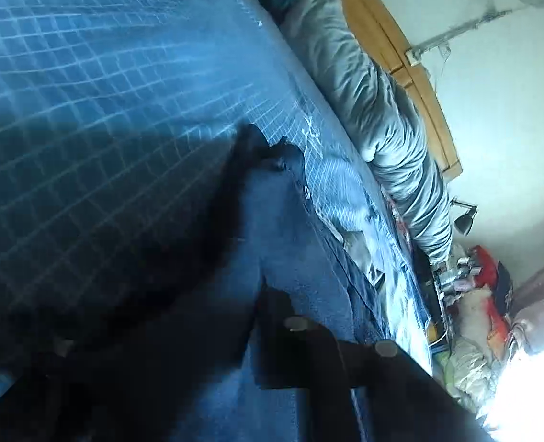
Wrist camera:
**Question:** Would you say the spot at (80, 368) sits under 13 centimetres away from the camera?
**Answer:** yep

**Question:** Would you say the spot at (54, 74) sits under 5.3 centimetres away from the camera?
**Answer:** nope

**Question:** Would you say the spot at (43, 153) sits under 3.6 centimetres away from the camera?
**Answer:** nope

